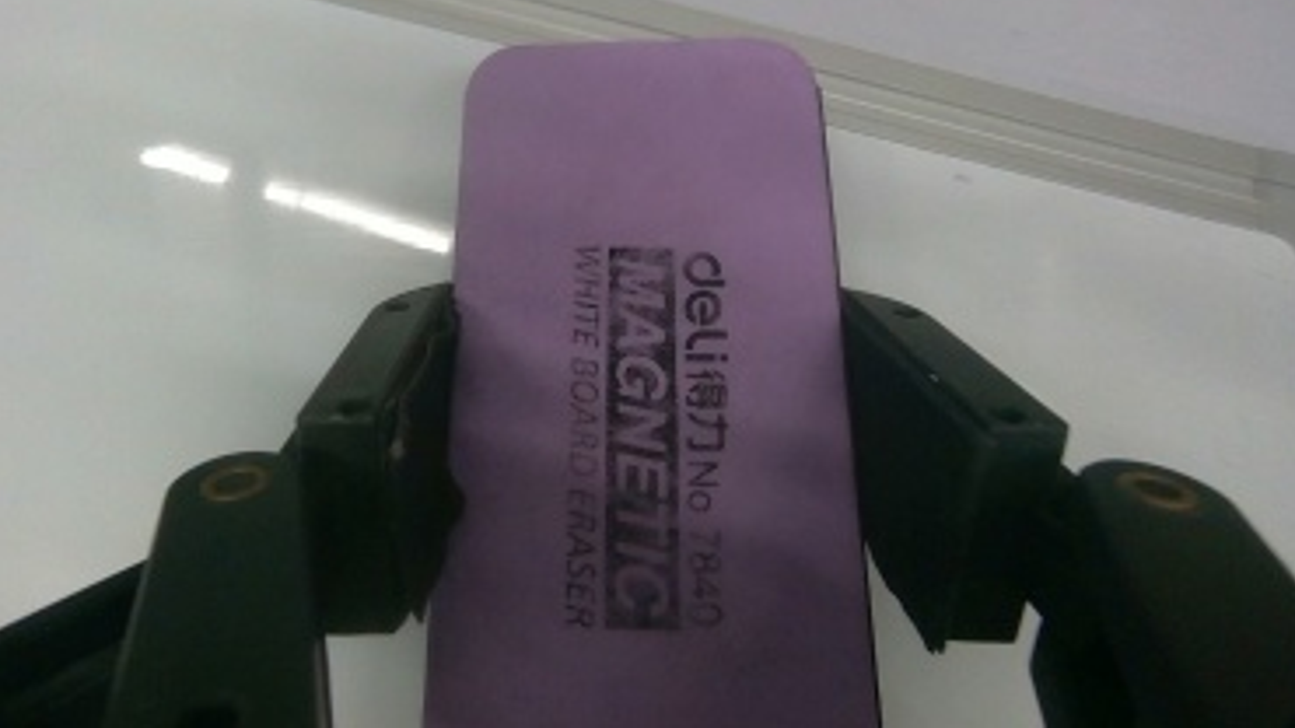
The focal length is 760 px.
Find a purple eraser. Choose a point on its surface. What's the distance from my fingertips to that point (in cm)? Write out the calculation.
Where the fingertips would meet: pixel (626, 351), depth ≈ 11.2 cm
Purple eraser: pixel (652, 593), depth ≈ 8.0 cm
Ahead = object depth - fingertip depth = 8.0 - 11.2 = -3.2 cm
Right of the fingertips ≈ 0.0 cm
Down from the fingertips ≈ 2.3 cm
Straight-line distance = sqrt(ahead^2 + right^2 + down^2) = sqrt((-3.2)^2 + 0.0^2 + 2.3^2) = 3.9 cm
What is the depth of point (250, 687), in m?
0.047
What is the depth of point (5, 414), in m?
0.122
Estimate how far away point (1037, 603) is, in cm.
6.9
